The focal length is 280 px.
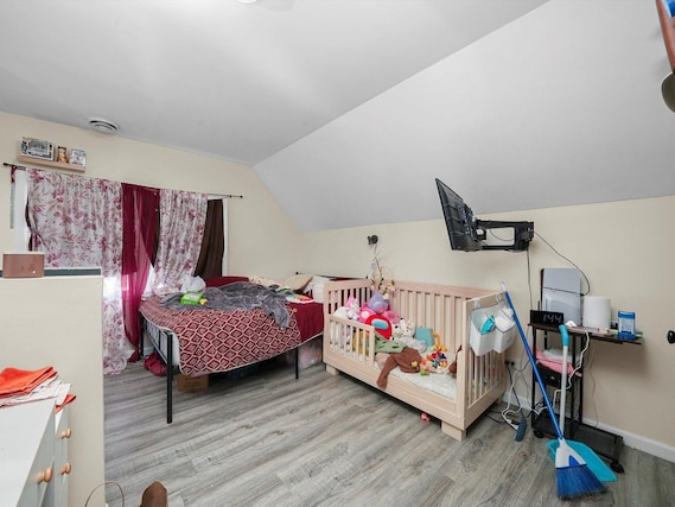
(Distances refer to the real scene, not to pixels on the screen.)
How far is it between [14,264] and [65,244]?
90.9 inches

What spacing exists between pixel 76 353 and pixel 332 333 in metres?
2.04

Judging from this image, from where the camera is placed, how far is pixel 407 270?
313 centimetres

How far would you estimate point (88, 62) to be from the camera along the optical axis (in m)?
1.86

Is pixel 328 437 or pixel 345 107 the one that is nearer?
pixel 328 437

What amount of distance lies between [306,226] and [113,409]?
3.12 meters

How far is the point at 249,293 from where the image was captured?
3078mm

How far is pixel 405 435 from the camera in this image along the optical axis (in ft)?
6.29

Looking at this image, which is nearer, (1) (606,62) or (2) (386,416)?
(1) (606,62)

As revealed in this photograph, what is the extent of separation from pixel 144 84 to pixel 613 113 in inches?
124

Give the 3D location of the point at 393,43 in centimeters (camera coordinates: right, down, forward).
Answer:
(33, -127, 170)

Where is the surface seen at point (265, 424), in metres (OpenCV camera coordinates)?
(-0.52, 1.23, 1.99)

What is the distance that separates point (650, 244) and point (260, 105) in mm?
2979

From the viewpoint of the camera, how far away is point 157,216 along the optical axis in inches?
129

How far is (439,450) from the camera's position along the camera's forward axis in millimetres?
1778

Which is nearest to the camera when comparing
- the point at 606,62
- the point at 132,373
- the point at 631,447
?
the point at 606,62

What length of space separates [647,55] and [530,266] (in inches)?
53.8

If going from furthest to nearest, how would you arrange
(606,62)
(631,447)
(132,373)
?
(132,373) > (631,447) > (606,62)

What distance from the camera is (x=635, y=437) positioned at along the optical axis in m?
1.86

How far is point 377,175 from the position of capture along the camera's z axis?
292 centimetres

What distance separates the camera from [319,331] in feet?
9.57

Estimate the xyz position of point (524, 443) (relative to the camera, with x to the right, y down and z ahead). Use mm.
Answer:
(1220, 1240, 1862)

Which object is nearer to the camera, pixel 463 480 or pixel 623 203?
pixel 463 480
